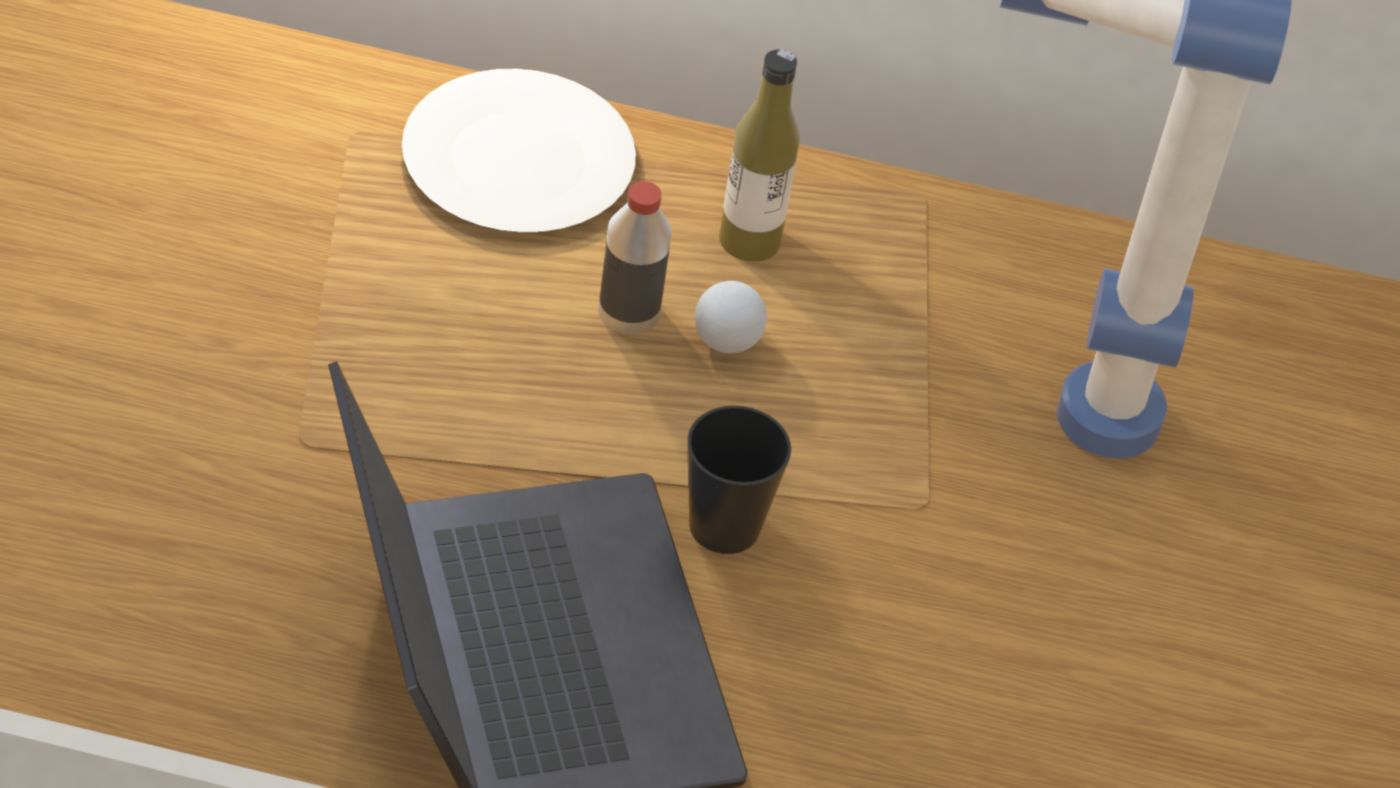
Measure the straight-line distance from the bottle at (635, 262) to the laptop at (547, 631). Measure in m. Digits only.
0.38
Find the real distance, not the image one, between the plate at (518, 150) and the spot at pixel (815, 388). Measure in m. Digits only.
0.40
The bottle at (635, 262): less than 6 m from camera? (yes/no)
yes
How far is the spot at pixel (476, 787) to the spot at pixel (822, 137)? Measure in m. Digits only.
1.11
